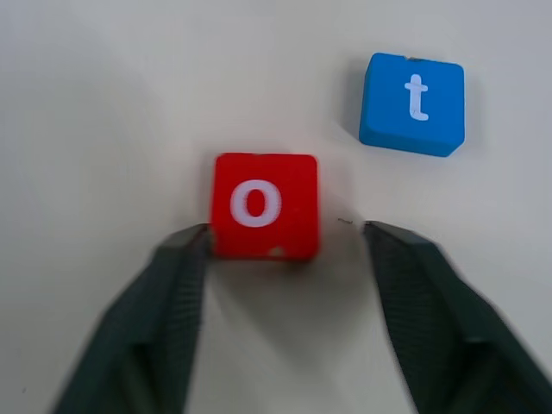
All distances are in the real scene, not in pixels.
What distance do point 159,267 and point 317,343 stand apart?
57 mm

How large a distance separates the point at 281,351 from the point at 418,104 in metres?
0.094

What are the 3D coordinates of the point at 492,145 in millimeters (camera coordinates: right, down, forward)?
(84, -24, 129)

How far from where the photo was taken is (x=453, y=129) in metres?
0.115

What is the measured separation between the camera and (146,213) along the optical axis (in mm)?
121

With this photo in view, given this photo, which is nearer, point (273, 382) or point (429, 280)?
point (429, 280)

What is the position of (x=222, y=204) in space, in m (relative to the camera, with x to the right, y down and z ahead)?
(-0.015, -0.001, 0.107)

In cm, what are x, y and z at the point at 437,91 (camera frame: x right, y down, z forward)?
(5.8, -4.0, 11.9)

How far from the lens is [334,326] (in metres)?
0.106

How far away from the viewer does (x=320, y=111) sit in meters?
0.131

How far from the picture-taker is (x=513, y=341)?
63mm

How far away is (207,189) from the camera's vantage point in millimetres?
124

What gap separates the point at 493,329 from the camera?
64mm

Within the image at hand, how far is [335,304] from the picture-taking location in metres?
0.108

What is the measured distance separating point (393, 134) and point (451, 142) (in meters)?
0.019

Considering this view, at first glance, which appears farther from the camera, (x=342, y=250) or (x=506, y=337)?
(x=342, y=250)

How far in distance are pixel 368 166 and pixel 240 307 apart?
2.64 inches

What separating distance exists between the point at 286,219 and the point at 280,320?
32 millimetres

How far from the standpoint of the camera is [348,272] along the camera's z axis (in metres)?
0.112

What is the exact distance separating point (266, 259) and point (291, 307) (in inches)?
0.70

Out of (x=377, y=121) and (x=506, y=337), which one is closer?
(x=506, y=337)
